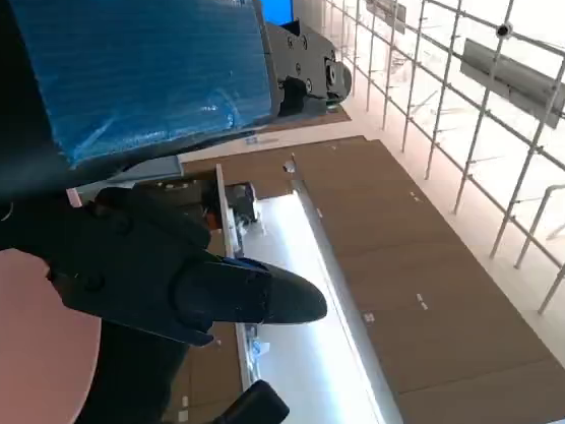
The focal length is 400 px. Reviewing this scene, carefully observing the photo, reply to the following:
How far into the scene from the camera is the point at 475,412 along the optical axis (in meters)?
1.95

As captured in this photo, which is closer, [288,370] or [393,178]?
[288,370]

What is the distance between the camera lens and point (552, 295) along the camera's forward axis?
2582 mm

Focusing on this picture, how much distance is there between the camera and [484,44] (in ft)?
9.34

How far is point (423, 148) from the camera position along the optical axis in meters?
3.81

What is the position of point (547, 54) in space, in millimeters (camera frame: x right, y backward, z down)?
(1625, -2421, -966)

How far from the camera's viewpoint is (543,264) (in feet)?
8.91

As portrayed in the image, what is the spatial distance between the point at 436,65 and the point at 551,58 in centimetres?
111.0

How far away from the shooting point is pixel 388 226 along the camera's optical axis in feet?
9.70

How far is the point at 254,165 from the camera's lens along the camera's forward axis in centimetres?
379.9

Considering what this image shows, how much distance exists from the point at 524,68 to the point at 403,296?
165.6cm

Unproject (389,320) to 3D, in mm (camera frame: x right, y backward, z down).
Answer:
(641, -2369, 650)

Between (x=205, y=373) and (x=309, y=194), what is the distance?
5.314 ft

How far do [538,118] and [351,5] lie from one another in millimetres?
2780

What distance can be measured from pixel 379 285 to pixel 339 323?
36.4 centimetres

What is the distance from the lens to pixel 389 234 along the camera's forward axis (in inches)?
113.88

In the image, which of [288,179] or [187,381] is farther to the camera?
[288,179]

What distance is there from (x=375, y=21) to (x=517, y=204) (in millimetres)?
2450

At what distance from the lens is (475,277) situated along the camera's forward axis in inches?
101.58

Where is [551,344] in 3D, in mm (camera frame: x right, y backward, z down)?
(1628, -2375, 801)

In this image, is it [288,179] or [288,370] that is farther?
[288,179]
